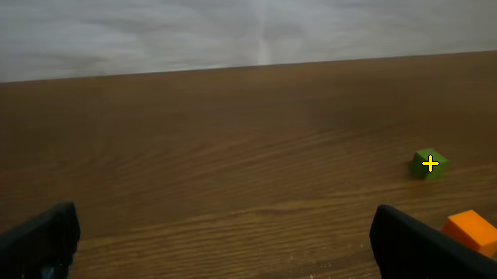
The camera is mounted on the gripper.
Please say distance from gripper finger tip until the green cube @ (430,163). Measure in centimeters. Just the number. 37
